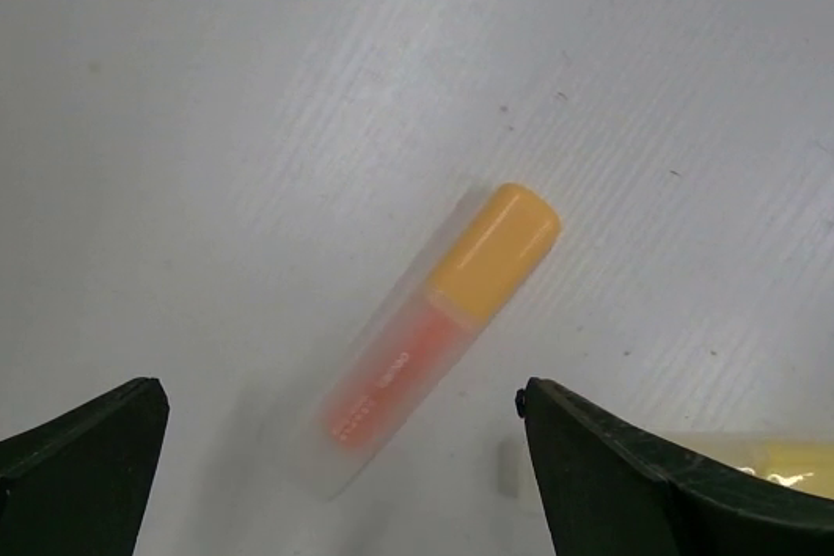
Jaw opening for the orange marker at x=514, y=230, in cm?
Approximately 2.4 cm.
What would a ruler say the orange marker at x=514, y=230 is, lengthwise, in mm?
I'd put the orange marker at x=514, y=230 at 118 mm.
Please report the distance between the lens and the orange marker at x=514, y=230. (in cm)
The camera is 18.6 cm from the orange marker at x=514, y=230.
